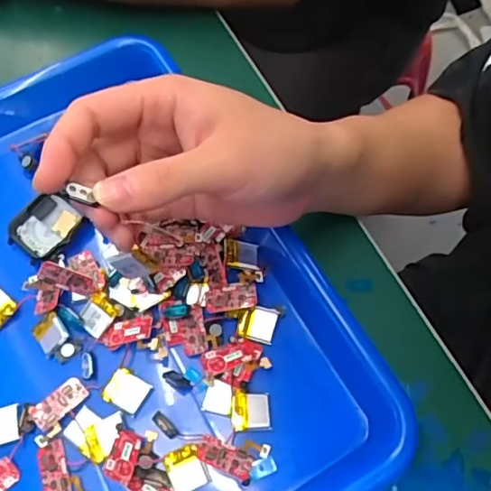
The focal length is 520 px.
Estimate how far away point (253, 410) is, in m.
0.280
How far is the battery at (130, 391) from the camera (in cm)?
29.0
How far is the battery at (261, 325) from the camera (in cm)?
30.3
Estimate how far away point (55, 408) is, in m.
0.285
